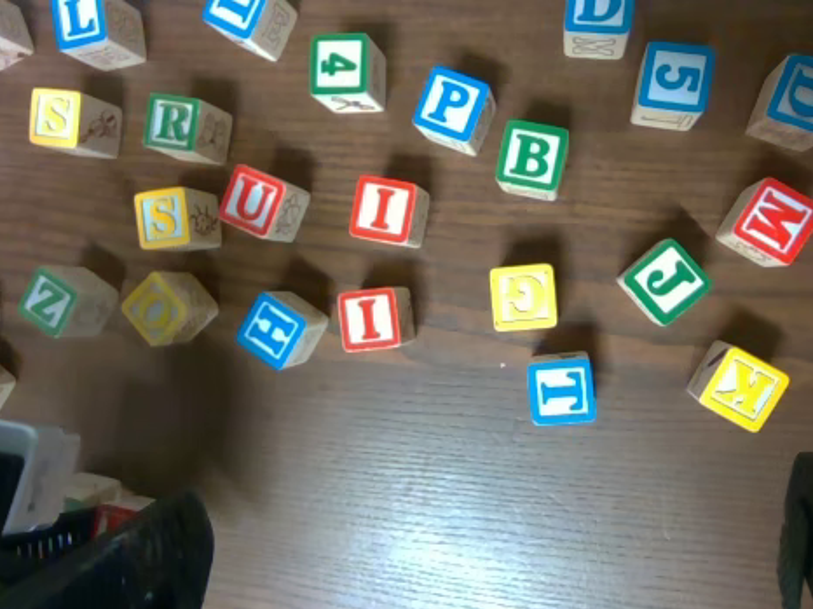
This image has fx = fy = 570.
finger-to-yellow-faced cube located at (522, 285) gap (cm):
18.3
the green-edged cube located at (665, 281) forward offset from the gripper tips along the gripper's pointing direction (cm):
17.1
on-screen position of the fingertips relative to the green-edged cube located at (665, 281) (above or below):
below
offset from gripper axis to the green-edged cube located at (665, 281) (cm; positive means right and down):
8.4, 2.4
